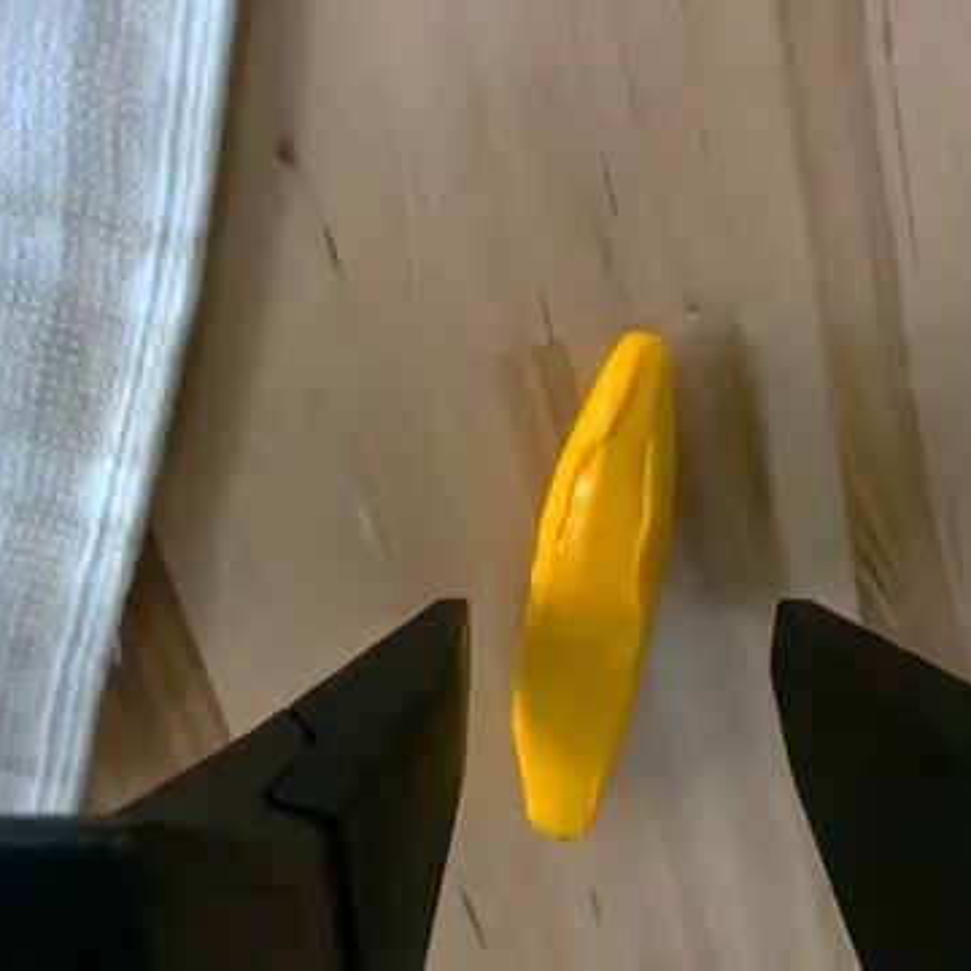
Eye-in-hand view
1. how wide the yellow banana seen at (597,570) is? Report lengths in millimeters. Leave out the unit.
15
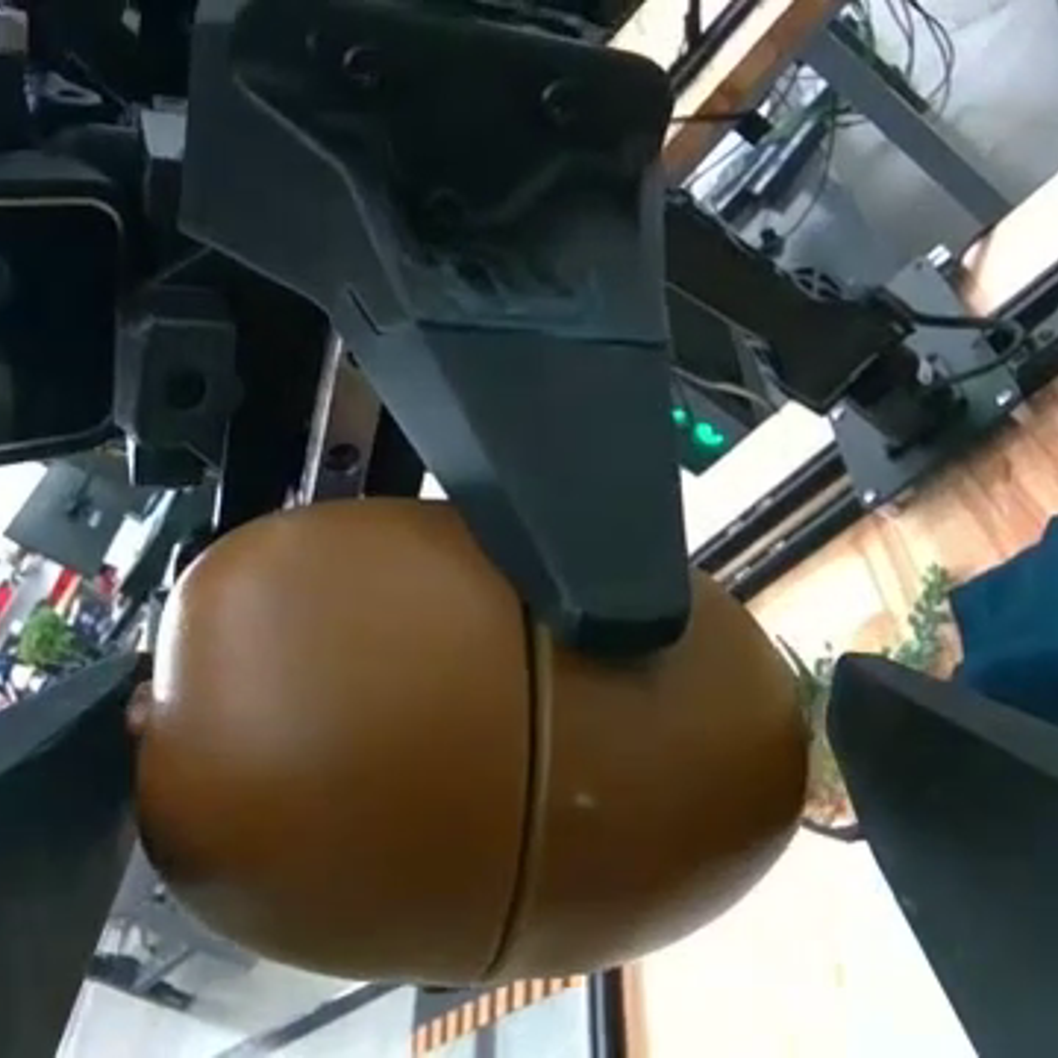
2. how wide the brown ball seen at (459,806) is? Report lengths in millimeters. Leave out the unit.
36
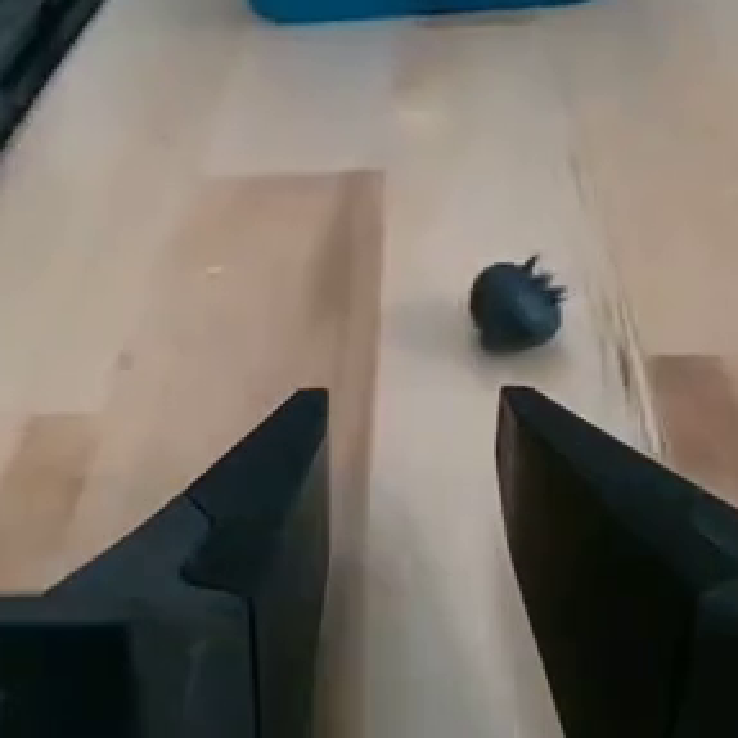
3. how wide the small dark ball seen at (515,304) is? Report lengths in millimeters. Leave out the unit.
15
